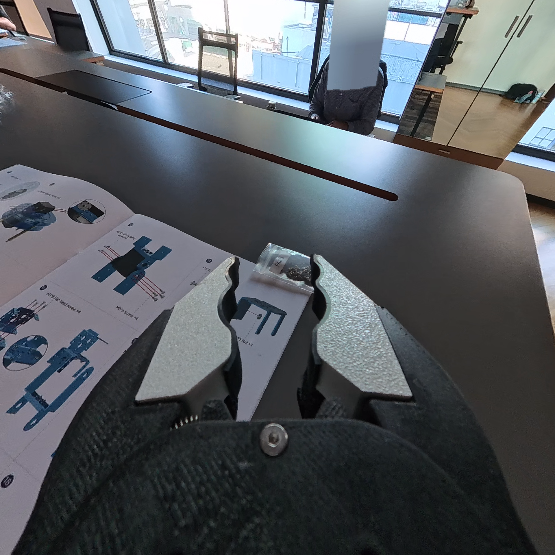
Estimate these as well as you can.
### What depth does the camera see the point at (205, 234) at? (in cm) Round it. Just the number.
24

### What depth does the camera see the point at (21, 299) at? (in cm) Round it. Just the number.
18

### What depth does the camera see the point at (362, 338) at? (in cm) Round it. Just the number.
8

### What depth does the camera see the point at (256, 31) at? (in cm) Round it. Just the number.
283

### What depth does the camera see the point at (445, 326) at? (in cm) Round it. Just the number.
19

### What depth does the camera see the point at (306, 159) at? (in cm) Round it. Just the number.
35

